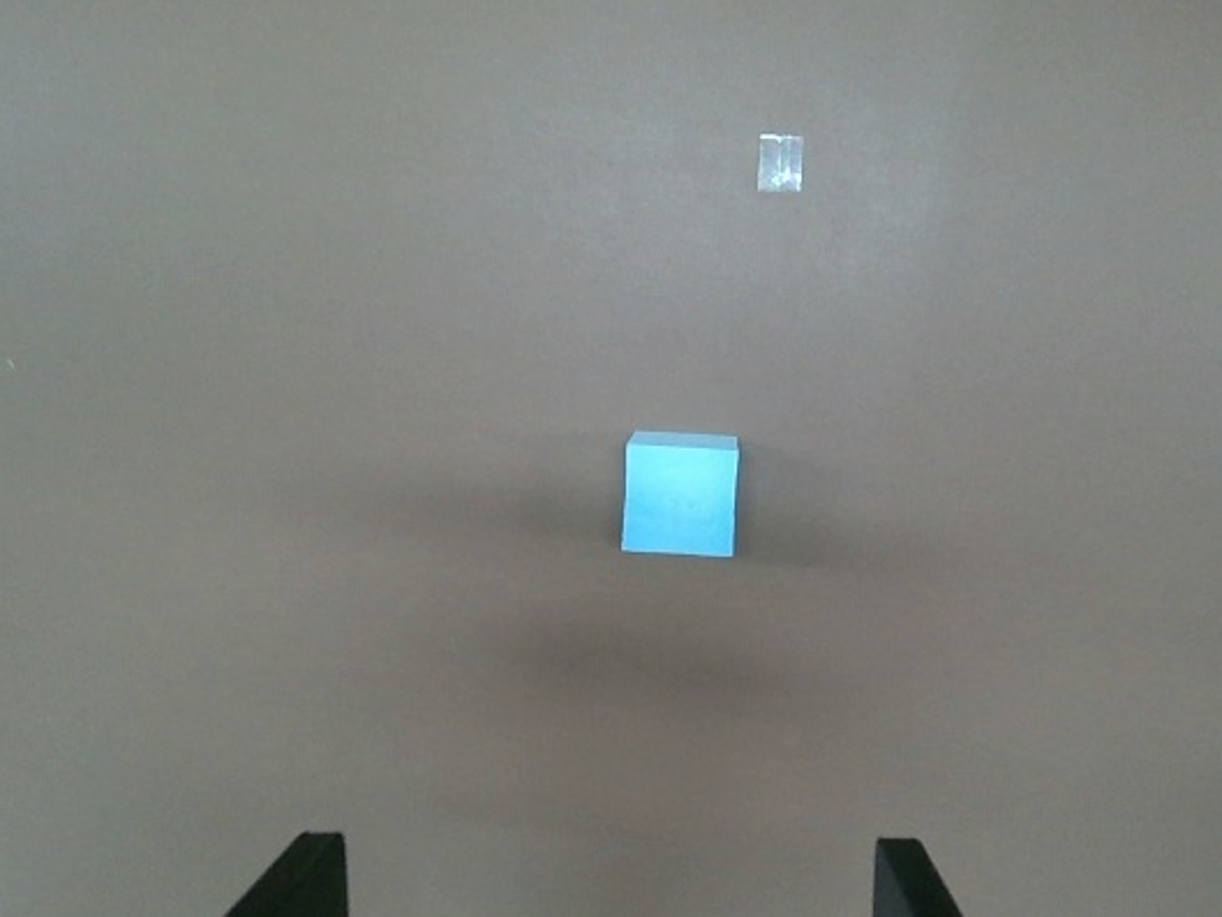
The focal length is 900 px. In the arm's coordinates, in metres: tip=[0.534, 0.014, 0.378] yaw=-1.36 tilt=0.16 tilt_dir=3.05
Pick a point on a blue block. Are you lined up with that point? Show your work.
Blue block: pixel (680, 472)
Going straight down, the gripper lands at: (679, 487)
Offset right in the image ~ 0.001 m
Offset up in the image ~ 0.008 m
Image right, in the arm's axes = (cos(yaw), sin(yaw)) = (cos(-1.36), sin(-1.36)) = (0.209, -0.978)
Image up, in the arm's axes = (-sin(yaw), cos(yaw)) = (0.978, 0.209)
Move = offset right * image right + offset up * image up = 0.001 * (0.209, -0.978) + 0.008 * (0.978, 0.209) = (0.008, 0.001) m
New position = tip + move = (0.534, 0.014) + (0.008, 0.001) = (0.542, 0.015) m
Length of the move = sqrt(0.008**2 + 0.001**2) = 0.008 m
Lined up (within 0.02 m)? 0.008 < 0.02, so yes
